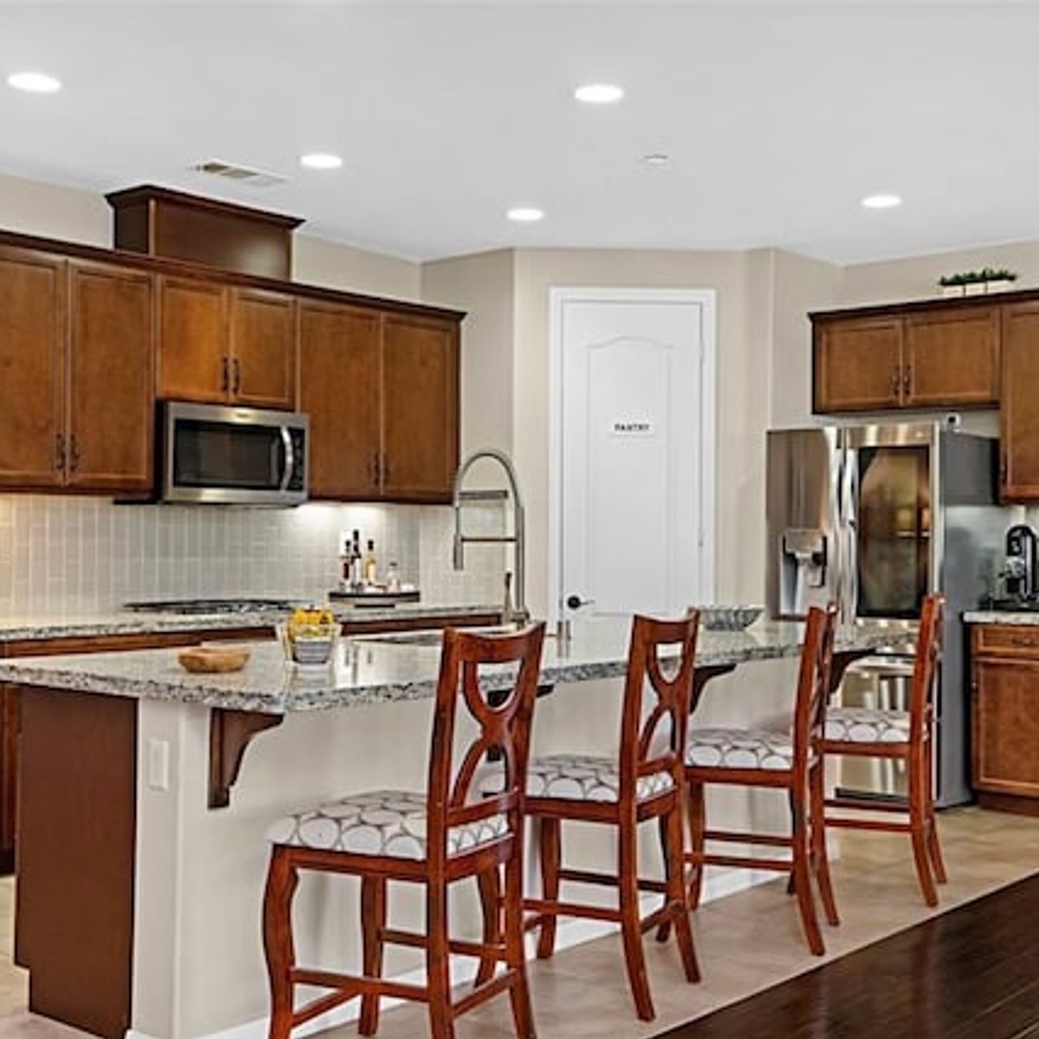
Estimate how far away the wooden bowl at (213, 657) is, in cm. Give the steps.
Opposite edges: (177, 659), (249, 659)
Physical size ≈ 16.6 cm
Size in pixels = 249 - 177 = 72 px
Focal length ≈ 1420 px
Depth = focal length * physical size / size in pixels = 1420 * 16.6 / 72 = 327.4 cm
